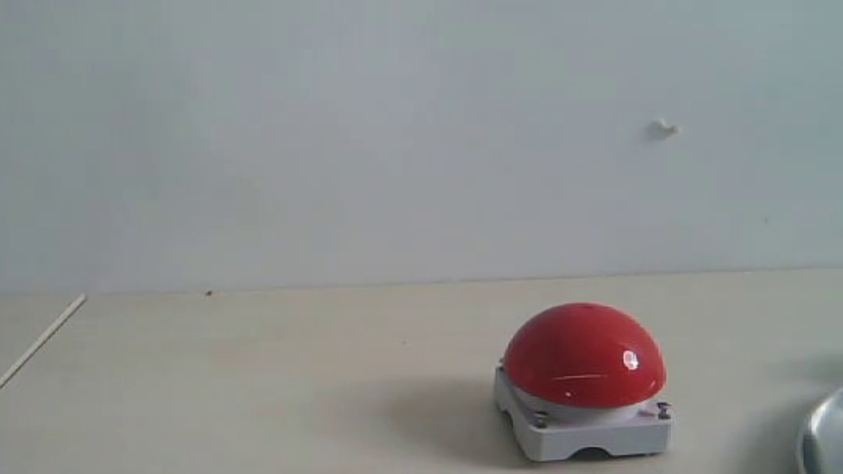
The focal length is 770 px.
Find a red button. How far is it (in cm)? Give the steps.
Location: (578, 354)
Edge pixels: (504, 356), (660, 356)
Size in pixels = 660 − 504 = 156 px
Physical size ≈ 8.8 cm
Distance = focal length × physical size ÷ size in pixels = 770 × 8.8 ÷ 156 = 43.4 cm
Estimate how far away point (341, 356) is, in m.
0.599
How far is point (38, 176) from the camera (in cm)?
69.5
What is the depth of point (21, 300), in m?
0.756
